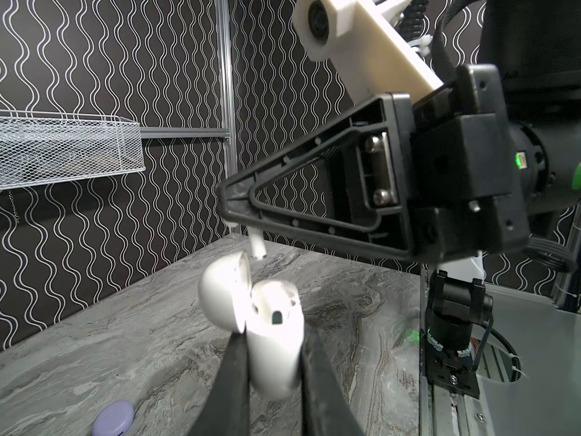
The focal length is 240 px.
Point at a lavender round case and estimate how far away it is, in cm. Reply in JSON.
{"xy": [113, 417], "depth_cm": 34.6}
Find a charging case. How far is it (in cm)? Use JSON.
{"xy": [276, 340], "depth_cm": 7.8}
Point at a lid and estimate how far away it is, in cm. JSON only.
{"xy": [223, 298], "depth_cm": 8.2}
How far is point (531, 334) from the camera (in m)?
0.497
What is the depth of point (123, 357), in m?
0.461
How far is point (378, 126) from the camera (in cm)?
10.0
